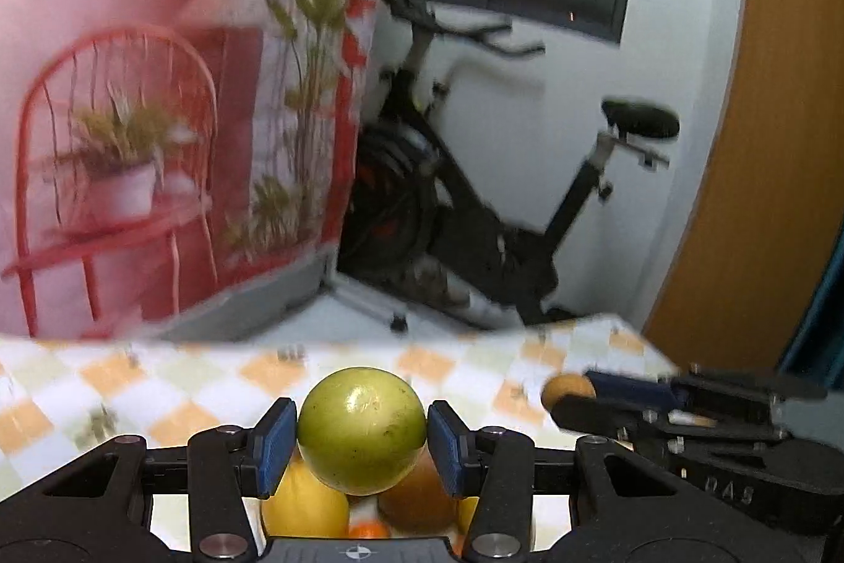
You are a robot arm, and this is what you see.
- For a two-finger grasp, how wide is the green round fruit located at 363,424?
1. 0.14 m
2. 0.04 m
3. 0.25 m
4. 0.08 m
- 2
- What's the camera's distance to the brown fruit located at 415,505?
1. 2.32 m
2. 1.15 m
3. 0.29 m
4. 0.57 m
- 3
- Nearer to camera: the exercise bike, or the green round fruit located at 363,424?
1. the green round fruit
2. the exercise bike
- 1
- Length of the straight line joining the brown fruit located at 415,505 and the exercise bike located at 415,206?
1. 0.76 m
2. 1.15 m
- 2
